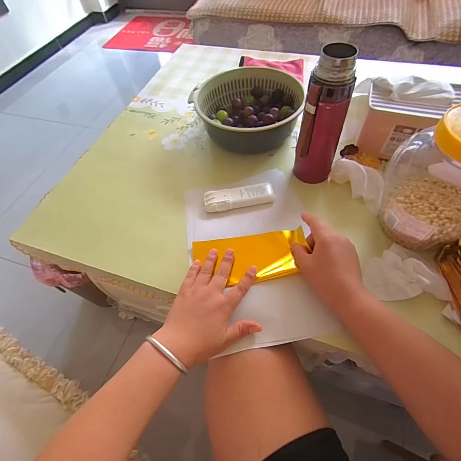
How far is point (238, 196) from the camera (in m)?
0.496
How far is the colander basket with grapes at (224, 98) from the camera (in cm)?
61.1
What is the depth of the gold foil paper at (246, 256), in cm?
44.2
